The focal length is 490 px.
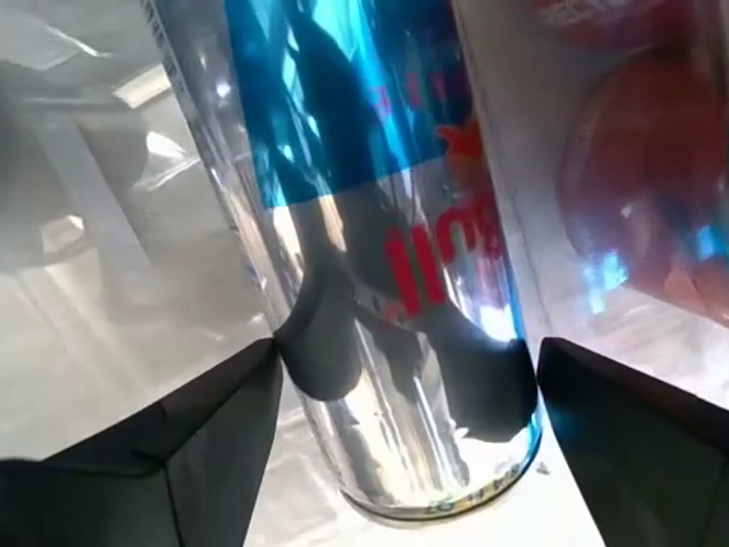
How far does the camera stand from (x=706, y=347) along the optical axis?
163 mm

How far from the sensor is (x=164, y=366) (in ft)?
0.439

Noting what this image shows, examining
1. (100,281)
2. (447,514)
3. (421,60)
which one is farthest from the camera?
(100,281)

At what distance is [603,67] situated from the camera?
0.131 m

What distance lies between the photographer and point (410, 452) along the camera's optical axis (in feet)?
0.301

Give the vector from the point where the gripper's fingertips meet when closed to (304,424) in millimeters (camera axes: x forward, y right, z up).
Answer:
(37, -29, -25)

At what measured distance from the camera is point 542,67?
129 millimetres

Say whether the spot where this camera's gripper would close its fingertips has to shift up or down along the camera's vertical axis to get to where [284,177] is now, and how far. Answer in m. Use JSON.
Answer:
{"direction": "up", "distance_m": 0.034}

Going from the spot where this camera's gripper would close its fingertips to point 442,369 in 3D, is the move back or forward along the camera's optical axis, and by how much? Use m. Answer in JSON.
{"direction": "back", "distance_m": 0.021}

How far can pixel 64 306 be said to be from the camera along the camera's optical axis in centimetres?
12.5

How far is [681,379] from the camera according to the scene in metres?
0.165

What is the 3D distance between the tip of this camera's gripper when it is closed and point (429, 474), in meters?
0.025

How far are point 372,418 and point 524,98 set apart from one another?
9.2 cm

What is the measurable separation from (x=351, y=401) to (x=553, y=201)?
3.40 inches

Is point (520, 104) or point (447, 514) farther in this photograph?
point (520, 104)

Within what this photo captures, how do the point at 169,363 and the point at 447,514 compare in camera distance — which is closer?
the point at 447,514

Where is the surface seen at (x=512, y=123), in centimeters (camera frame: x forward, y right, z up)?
(13.2, 4.0, 4.0)

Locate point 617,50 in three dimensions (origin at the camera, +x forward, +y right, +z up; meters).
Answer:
(0.130, 0.067, 0.059)

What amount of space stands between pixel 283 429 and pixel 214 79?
4.00 inches

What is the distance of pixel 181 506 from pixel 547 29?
13.2cm

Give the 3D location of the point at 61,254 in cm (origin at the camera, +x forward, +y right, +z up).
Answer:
(12.2, -7.5, 0.5)

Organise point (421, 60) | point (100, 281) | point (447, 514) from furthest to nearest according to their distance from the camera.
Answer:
point (100, 281), point (447, 514), point (421, 60)

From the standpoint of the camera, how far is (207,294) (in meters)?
0.130

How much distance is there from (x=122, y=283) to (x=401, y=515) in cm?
8.8

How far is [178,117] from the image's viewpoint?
118 mm

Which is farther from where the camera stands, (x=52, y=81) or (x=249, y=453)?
(x=52, y=81)

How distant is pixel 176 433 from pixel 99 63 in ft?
0.298
